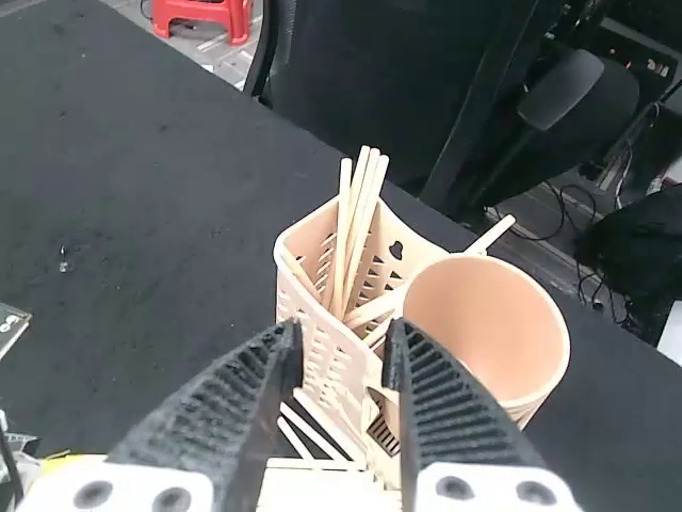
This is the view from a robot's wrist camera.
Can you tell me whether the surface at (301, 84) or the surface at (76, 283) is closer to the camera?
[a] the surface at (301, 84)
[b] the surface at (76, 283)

[b] the surface at (76, 283)

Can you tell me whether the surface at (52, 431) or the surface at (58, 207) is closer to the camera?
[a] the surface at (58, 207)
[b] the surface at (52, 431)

[b] the surface at (52, 431)

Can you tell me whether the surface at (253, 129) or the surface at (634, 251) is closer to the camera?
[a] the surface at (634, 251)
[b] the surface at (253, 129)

[b] the surface at (253, 129)

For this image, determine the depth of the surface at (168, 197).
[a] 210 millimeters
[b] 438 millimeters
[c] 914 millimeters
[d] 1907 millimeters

[b] 438 millimeters

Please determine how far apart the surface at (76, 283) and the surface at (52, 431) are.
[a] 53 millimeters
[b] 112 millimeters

[b] 112 millimeters

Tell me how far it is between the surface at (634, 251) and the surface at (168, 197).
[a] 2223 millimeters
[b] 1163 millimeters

[b] 1163 millimeters

